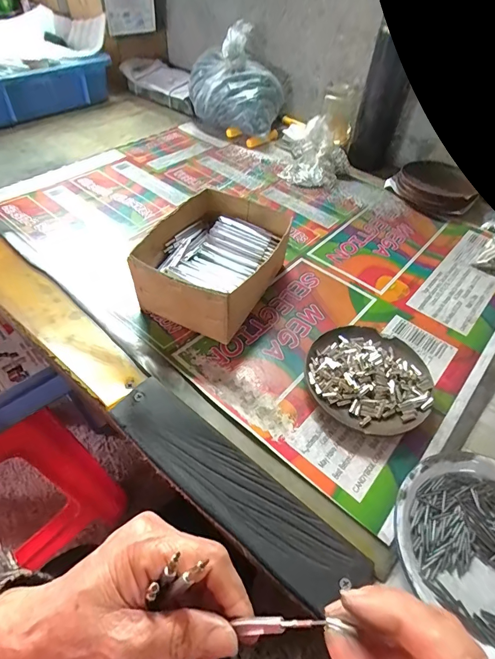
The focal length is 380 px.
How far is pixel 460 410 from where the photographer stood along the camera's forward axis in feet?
1.142

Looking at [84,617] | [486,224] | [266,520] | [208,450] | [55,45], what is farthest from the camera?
[55,45]

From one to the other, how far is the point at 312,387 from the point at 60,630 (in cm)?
23.4

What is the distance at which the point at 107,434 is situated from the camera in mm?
953

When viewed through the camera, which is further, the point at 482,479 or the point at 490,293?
the point at 490,293

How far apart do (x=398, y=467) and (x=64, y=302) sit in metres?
0.362

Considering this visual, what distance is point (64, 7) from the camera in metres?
0.833

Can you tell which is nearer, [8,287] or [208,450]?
[208,450]

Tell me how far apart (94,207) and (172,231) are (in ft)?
0.594

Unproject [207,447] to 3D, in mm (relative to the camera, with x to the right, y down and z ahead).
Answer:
(-32, 95, 302)

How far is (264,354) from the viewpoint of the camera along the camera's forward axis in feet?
1.239

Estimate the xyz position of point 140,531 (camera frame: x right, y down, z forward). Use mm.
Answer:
(-56, 106, 197)

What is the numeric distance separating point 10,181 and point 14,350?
24.9cm

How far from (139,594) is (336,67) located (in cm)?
74.8

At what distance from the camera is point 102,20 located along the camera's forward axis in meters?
0.709

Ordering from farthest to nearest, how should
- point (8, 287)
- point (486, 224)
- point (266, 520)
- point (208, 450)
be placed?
point (486, 224) → point (8, 287) → point (208, 450) → point (266, 520)

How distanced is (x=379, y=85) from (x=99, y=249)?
46.9 cm

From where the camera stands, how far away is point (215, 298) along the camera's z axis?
33.7cm

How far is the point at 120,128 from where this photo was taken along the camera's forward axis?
672 mm

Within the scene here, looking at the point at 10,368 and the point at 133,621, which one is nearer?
the point at 133,621

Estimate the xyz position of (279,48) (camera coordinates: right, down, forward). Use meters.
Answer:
(0.058, -0.506, 0.677)

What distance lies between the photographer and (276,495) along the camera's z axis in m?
0.283

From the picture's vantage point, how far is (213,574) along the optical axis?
19.1 centimetres
